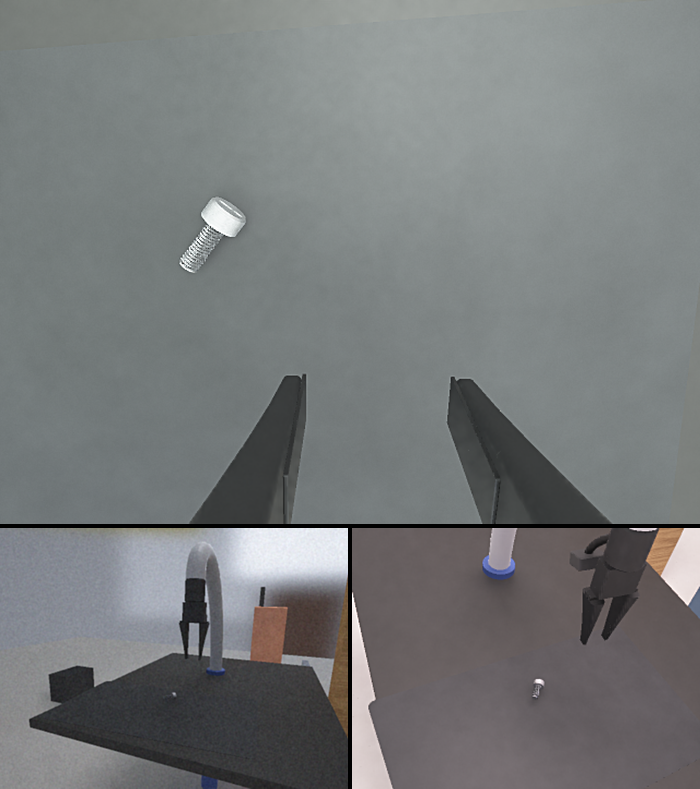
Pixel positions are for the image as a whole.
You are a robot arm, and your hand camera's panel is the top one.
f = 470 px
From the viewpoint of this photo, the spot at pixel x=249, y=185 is 0.272 m away.
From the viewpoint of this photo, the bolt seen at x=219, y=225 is 0.254 m away.
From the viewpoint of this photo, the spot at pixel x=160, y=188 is 0.271 m away.
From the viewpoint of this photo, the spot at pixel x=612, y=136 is 0.267 m away.
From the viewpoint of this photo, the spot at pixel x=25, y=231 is 0.276 m away.
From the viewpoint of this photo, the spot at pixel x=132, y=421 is 0.311 m away.
